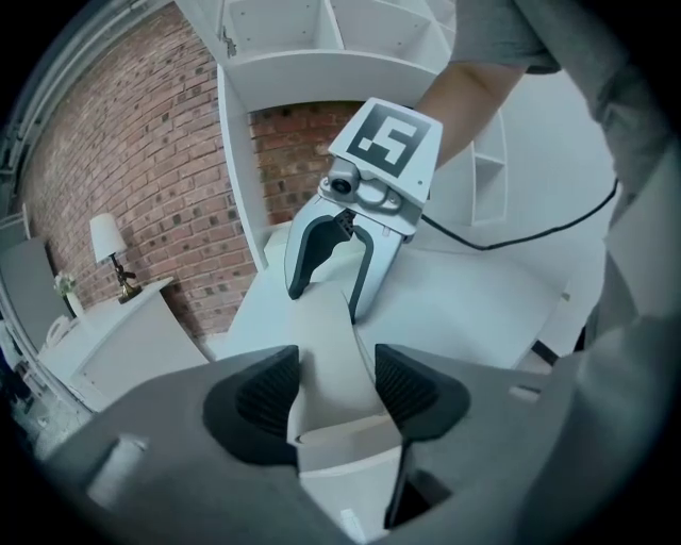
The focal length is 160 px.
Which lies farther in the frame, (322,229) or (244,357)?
(322,229)

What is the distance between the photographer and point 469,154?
1.270 feet

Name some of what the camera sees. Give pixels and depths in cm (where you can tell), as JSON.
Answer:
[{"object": "lamp", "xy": [110, 248]}, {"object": "case", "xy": [332, 346], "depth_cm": 12.8}]

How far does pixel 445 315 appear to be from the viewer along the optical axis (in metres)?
0.158

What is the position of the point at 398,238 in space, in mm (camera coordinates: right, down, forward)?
(53, -28, 142)

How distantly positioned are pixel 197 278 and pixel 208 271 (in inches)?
2.87

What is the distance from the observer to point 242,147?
1.027 ft

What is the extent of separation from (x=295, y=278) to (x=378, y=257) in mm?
88

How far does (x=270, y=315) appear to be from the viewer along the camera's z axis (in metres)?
0.207

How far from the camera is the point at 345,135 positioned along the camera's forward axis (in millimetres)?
117

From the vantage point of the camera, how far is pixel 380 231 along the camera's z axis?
14.6 cm

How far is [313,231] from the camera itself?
16.8cm

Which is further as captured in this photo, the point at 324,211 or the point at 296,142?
the point at 296,142

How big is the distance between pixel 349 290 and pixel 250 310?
0.517 ft

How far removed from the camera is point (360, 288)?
0.149m

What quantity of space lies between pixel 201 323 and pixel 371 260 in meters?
0.998

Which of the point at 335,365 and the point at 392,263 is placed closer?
the point at 335,365

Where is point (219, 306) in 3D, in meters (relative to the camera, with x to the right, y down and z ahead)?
(-0.606, 0.184, 0.683)
